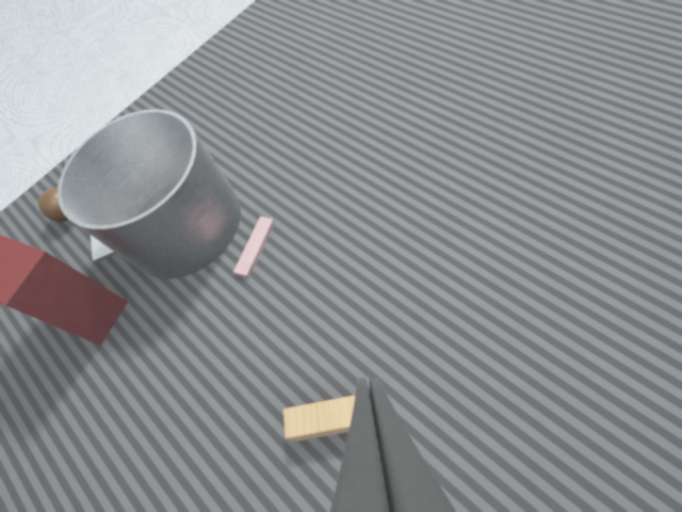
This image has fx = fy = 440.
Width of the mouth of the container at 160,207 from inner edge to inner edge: 129 millimetres
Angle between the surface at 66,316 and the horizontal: 90 degrees
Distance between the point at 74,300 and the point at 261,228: 181 millimetres
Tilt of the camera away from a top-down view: 30 degrees
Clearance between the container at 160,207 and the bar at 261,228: 23 millimetres
